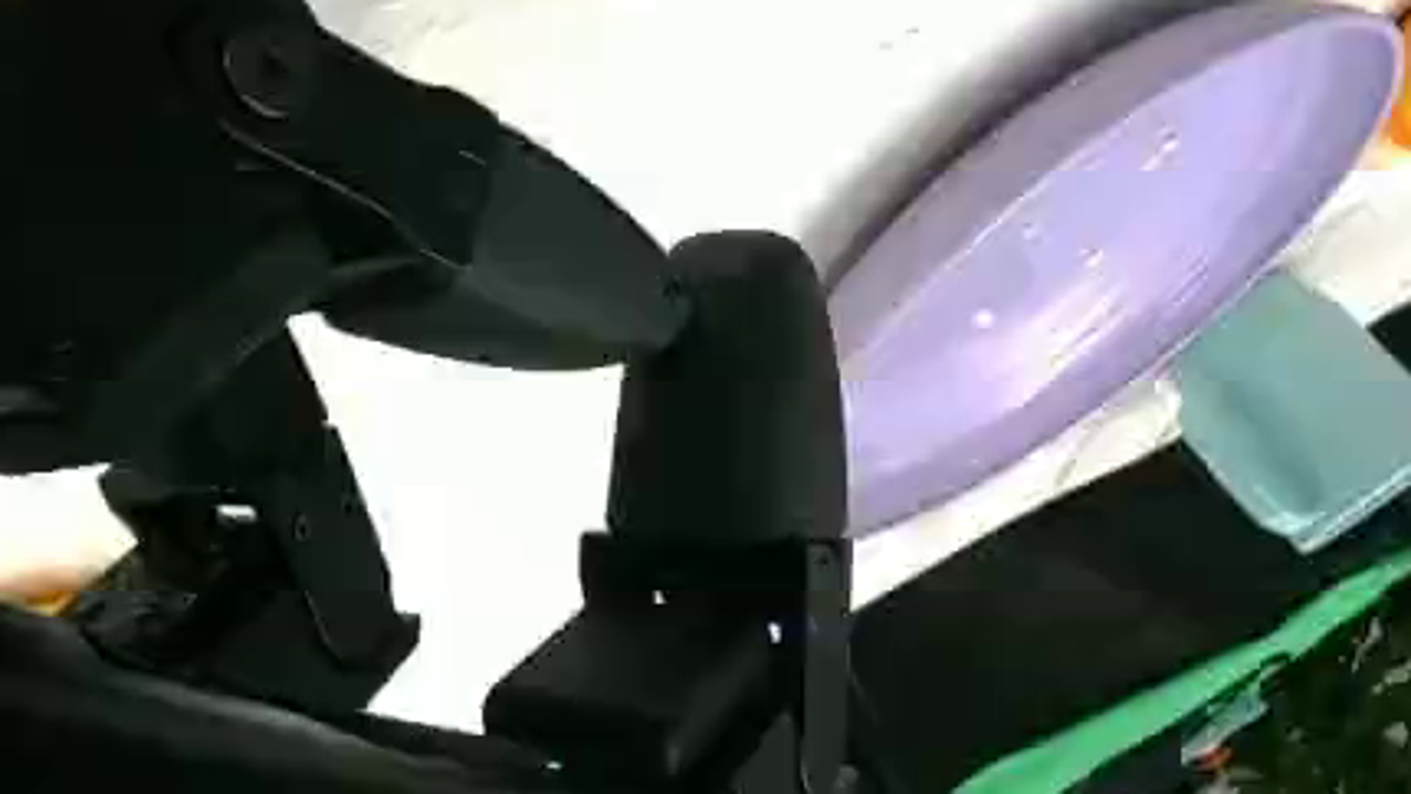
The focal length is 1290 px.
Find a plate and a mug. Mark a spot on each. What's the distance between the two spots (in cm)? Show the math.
Plate: pixel (1114, 241), depth ≈ 37.2 cm
Mug: pixel (1310, 408), depth ≈ 49.2 cm
Gap across the image ≈ 12.6 cm
Depth gap = 49.2 - 37.2 = 12.0 cm
Total distance = √(gap across the image² + depth gap²) = √(12.6² + 12.0²) = 17.4 cm
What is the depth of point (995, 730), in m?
0.926
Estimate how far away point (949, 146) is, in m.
0.277
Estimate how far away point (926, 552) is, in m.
0.594
